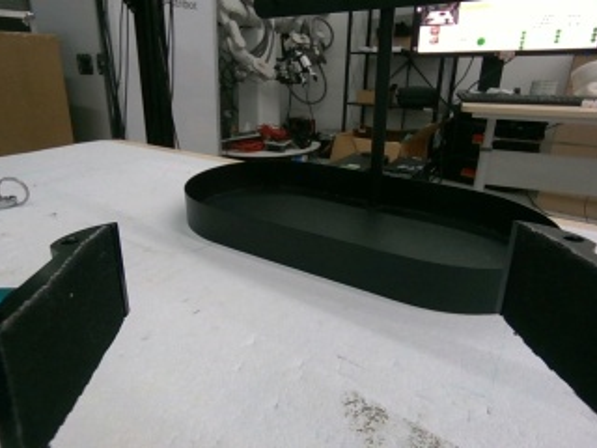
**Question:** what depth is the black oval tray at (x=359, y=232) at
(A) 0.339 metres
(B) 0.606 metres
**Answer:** A

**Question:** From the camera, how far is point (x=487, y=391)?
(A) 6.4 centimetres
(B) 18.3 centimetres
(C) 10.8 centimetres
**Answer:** B

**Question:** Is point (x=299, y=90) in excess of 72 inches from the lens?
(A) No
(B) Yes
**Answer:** B

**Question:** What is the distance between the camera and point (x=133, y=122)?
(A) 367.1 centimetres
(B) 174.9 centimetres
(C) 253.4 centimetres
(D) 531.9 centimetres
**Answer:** B

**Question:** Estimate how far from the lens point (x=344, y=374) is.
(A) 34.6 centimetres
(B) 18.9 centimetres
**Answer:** B

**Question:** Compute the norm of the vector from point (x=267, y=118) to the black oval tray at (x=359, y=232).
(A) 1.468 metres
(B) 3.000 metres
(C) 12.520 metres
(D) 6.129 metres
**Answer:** B

